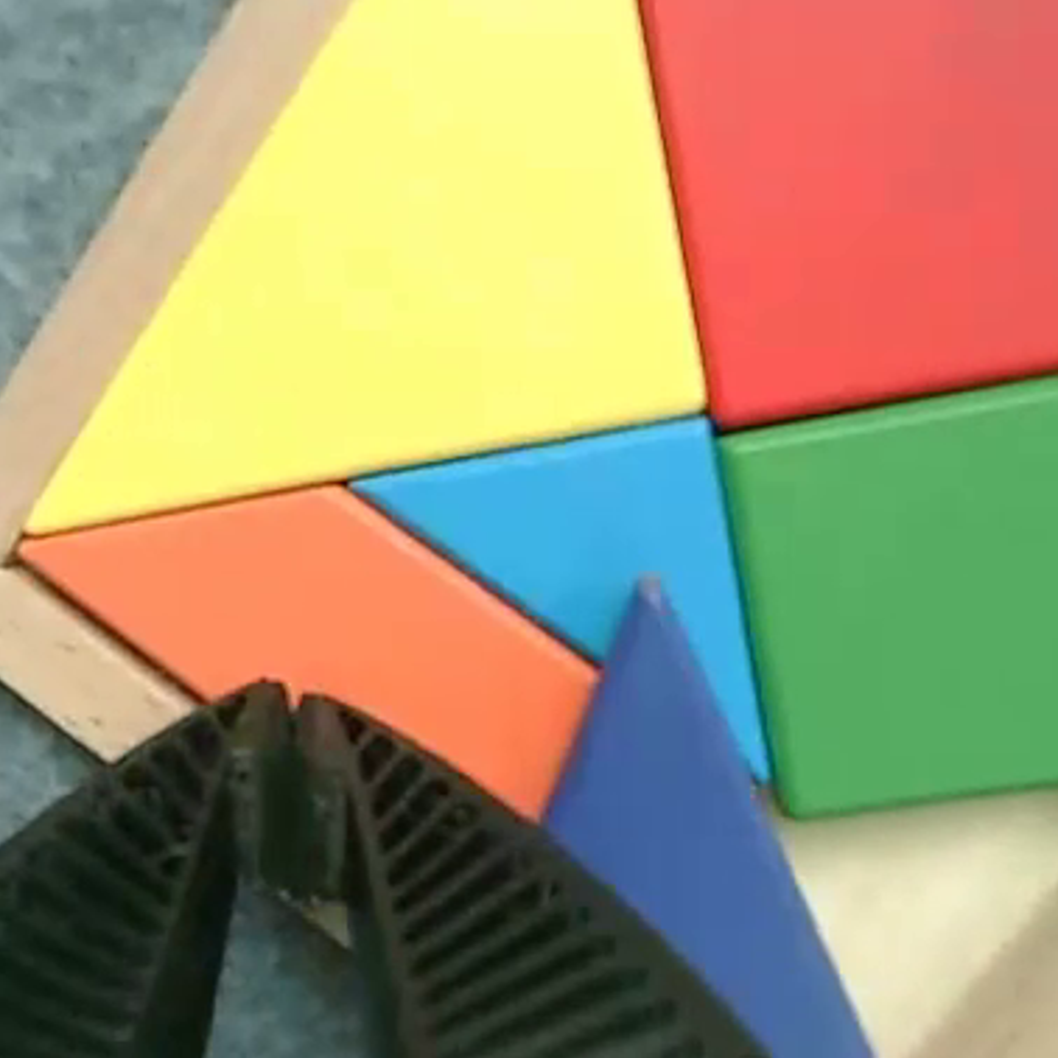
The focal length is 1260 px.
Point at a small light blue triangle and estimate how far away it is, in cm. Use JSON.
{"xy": [586, 524], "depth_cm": 11.6}
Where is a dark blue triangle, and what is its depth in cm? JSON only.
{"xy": [684, 821], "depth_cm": 10.8}
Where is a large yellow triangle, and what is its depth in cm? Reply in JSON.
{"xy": [432, 228], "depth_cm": 11.8}
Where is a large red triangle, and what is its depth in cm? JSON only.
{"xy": [908, 88], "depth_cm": 10.9}
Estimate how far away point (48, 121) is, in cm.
13.5
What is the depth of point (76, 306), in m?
0.126
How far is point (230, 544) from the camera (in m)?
0.123
